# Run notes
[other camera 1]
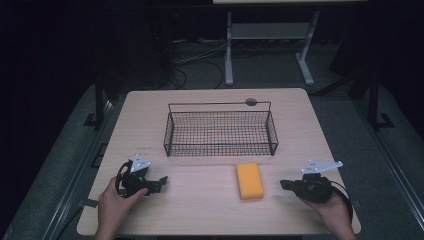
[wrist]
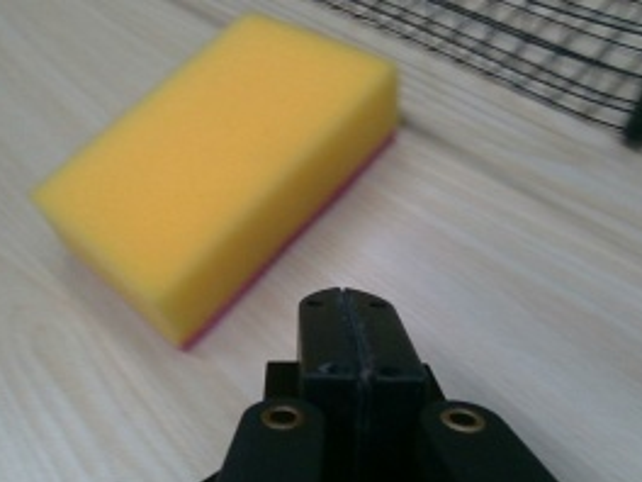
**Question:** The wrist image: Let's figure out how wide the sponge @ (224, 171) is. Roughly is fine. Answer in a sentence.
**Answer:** That'd be about 7 centimeters.

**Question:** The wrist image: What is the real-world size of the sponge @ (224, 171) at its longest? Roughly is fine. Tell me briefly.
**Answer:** 11 centimeters or so.

